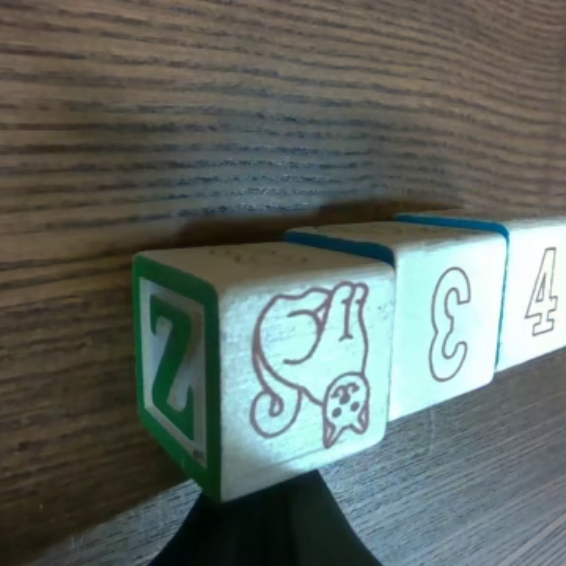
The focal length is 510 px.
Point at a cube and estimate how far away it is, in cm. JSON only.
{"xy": [264, 315], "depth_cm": 6.3}
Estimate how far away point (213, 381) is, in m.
0.06
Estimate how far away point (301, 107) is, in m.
0.10
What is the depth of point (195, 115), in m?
0.09
